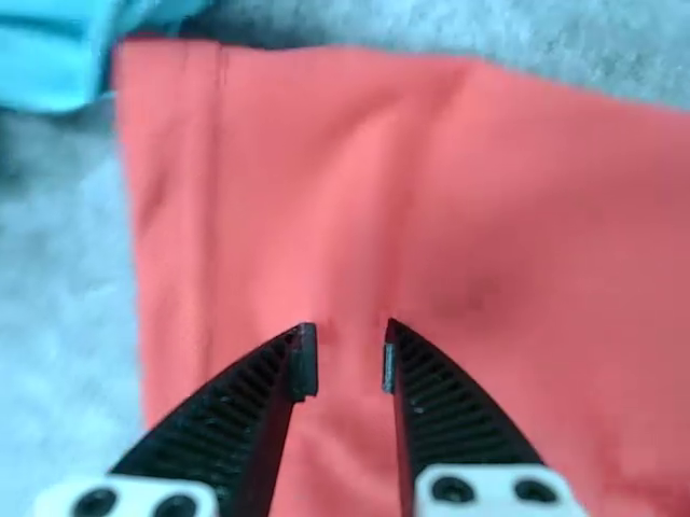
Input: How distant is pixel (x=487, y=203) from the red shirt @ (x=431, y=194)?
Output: roughly 1.4 centimetres
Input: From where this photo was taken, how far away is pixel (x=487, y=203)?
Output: roughly 12.2 centimetres
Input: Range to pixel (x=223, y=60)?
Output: roughly 10.8 centimetres
